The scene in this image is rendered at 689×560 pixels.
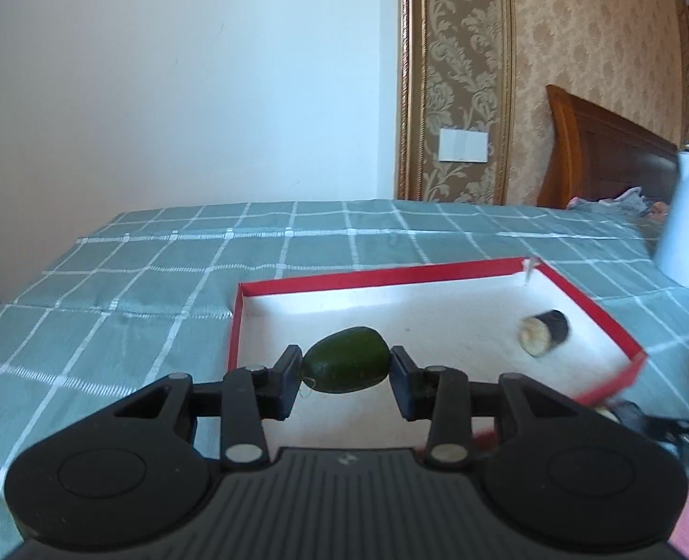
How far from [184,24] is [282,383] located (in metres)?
0.870

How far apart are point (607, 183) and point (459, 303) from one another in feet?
4.268

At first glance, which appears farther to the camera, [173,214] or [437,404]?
[173,214]

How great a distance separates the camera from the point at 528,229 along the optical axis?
1.816 ft

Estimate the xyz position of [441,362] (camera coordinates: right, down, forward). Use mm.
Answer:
(76, 65, 261)

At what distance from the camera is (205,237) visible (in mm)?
486

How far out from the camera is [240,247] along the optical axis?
0.457 m

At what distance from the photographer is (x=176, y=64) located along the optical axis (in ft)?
2.077

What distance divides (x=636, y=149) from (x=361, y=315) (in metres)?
1.789

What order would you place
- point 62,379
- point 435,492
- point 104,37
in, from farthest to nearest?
point 104,37 > point 62,379 > point 435,492

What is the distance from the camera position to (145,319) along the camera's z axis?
0.989ft

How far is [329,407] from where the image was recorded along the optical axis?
8.70 inches

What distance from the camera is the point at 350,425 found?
0.208 metres

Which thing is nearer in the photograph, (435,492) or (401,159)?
(435,492)

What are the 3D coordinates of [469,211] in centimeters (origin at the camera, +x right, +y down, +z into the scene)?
(23.9, -12.9, 62.8)

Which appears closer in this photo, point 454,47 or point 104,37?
point 104,37

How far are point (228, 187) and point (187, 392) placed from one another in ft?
2.650

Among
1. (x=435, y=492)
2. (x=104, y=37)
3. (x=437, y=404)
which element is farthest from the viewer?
(x=104, y=37)

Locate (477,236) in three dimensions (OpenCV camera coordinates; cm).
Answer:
(20.6, -6.6, 51.1)

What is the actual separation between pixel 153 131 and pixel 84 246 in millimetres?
377

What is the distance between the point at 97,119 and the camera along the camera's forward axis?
61.8 cm

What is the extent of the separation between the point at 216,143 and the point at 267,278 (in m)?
0.542

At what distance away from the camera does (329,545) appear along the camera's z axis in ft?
0.132
